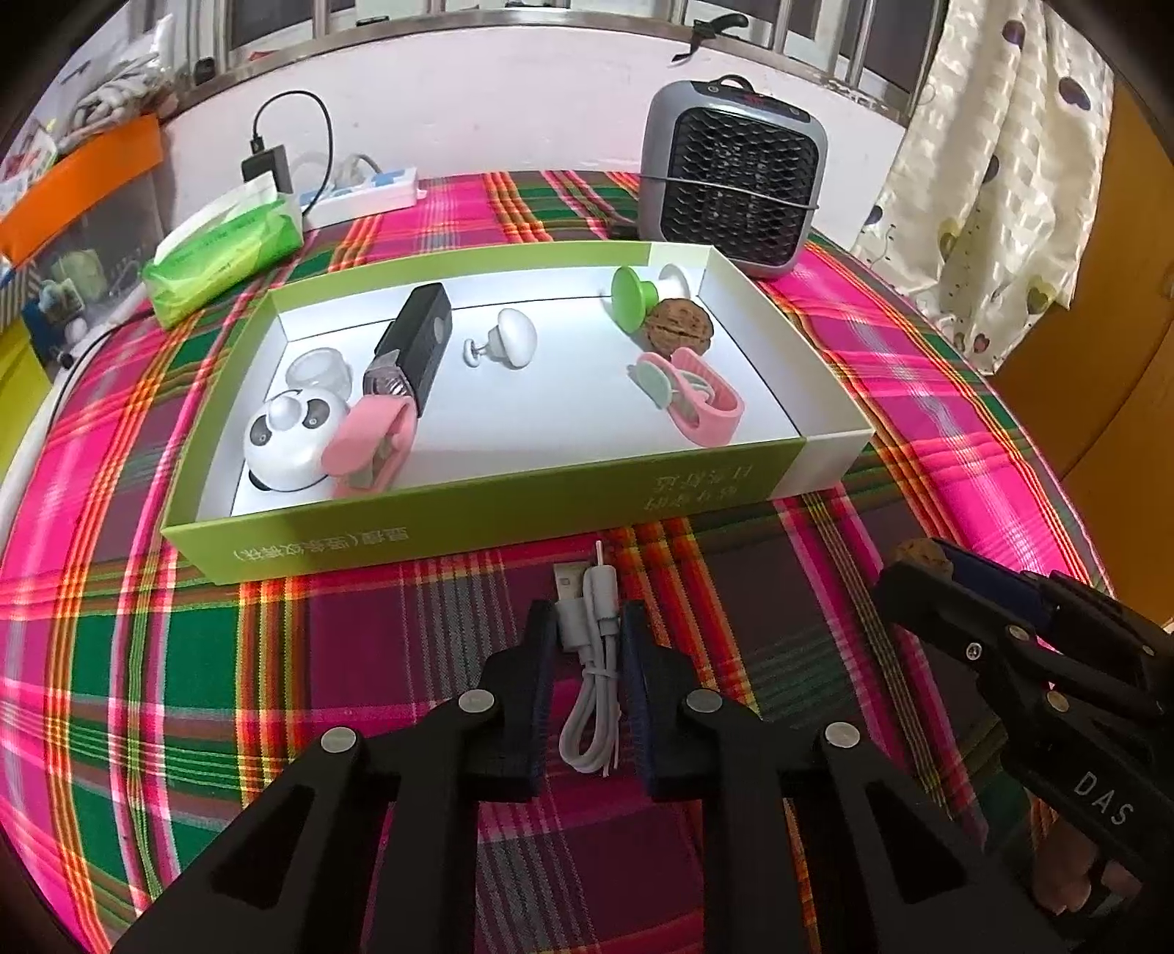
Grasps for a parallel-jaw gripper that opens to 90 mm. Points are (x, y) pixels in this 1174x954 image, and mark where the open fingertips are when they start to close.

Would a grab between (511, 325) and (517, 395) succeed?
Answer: Yes

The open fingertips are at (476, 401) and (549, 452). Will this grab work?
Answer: No

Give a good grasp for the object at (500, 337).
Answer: [[465, 358], [560, 354]]

